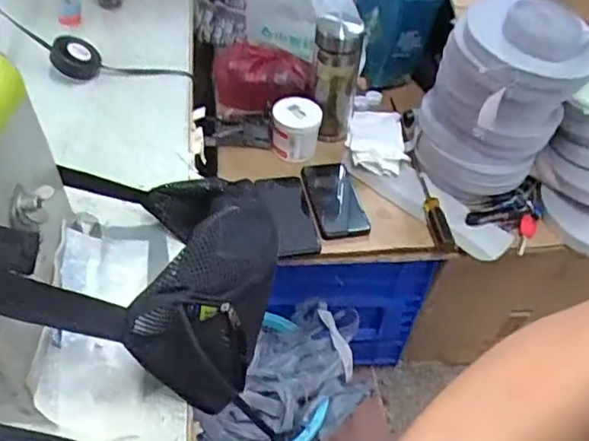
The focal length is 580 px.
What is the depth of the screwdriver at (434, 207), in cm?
91.4
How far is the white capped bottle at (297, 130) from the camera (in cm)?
101.0
